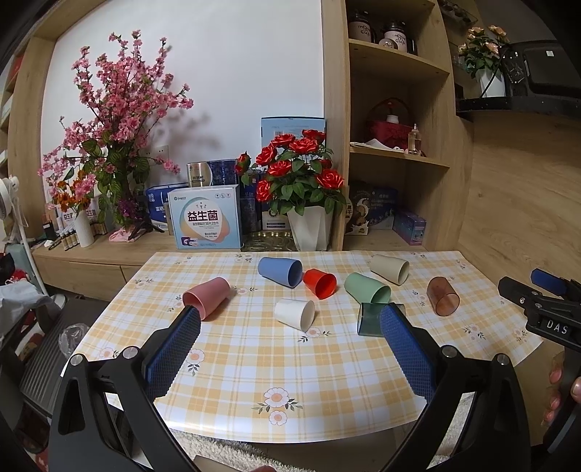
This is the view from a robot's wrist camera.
Along its longest axis, how long is the white cup near x=297, y=313? I need it in mm. Use a full sentence. The actual length of the white cup near x=297, y=313 is close to 83 millimetres.
How far does the camera sit from the white cup near x=297, y=313? I need it in mm. Use a full sentence. The range from the camera to the white cup near x=297, y=313 is 408 millimetres.
